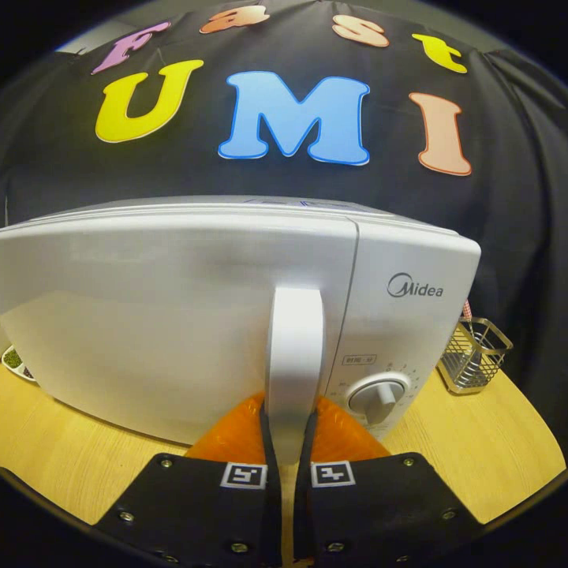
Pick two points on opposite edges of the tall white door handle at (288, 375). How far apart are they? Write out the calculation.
Physical size ≈ 2.1 cm
Endpoints: (267, 374), (319, 377)
Apparent size = √((319 - 267)² + (377 - 374)²) = 52 px
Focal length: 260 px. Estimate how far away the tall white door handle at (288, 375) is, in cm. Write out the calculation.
Distance = focal length × physical size / apparent size = 260 × 2.1 / 52 = 10.5 cm
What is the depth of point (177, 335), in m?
0.12
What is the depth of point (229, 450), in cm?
8.4
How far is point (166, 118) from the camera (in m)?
0.44
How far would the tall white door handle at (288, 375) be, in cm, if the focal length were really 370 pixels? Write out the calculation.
Distance = focal length × physical size / apparent size = 370 × 2.1 / 52 = 14.9 cm
